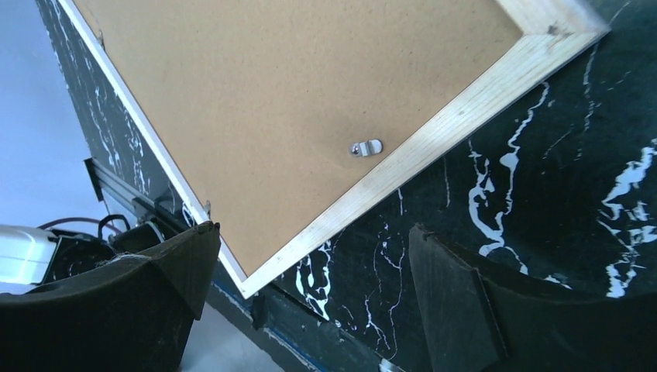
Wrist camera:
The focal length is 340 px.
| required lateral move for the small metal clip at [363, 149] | right |
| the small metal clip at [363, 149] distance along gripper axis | 5 centimetres |
